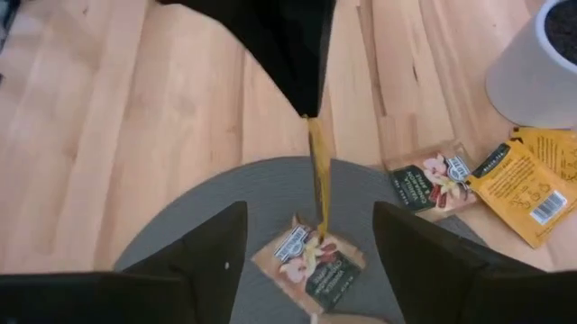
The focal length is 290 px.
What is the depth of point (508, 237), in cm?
23.9
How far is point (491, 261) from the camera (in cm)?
6.3
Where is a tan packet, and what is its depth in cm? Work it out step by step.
Pixel: (313, 269)
Endpoints: (282, 234), (345, 293)
Size in the image = sqrt((345 - 282)^2 + (293 - 234)^2) = 86 px
Actual size: about 6.8 cm
Depth = focal length * actual size / size in the image = 290 * 6.8 / 86 = 22.9 cm
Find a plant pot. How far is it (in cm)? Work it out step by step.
Pixel: (532, 76)
Endpoints: (531, 20), (531, 125)
Size in the image = 125 - 20 = 105 px
Actual size: about 9.0 cm
Depth = focal length * actual size / size in the image = 290 * 9.0 / 105 = 24.9 cm
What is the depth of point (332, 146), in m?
0.285
